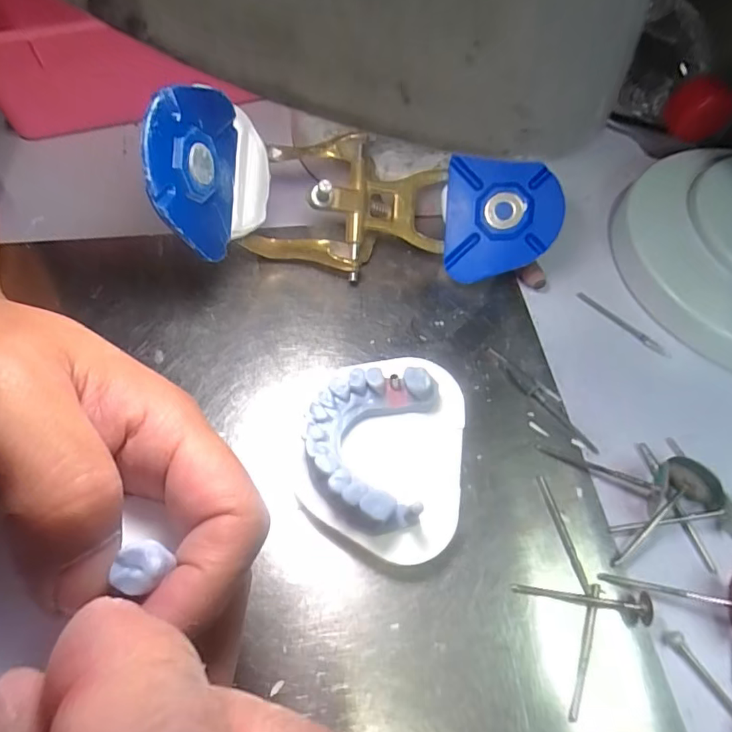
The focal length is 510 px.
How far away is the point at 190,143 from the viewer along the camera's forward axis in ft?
0.584

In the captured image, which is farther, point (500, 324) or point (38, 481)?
point (500, 324)

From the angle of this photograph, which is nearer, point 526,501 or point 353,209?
point 526,501

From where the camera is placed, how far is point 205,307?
9.48 inches

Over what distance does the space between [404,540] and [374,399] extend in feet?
0.171

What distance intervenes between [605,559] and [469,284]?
12.9 centimetres

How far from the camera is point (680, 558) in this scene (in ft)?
0.662

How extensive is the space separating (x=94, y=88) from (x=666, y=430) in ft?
1.110

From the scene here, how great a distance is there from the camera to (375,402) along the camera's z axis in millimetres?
201

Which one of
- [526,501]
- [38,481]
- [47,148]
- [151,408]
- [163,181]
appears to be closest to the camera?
[38,481]

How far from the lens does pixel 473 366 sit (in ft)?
0.774

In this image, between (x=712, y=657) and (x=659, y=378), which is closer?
(x=712, y=657)

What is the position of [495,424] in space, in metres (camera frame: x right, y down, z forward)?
(0.055, 0.025, 0.222)

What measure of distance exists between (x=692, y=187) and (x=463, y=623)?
249 millimetres

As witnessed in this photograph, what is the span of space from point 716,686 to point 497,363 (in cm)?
13.4

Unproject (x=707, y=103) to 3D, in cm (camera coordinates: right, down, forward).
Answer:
(18.9, -14.6, 28.7)

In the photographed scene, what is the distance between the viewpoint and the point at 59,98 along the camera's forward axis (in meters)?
0.274

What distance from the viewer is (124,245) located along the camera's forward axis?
25.9 centimetres

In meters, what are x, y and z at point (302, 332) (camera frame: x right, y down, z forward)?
(-0.030, -0.016, 0.237)

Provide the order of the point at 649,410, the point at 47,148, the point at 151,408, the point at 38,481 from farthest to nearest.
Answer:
the point at 47,148 → the point at 649,410 → the point at 151,408 → the point at 38,481

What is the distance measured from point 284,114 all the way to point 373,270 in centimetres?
11.5

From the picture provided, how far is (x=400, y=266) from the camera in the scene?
0.261m

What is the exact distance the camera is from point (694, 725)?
176 mm
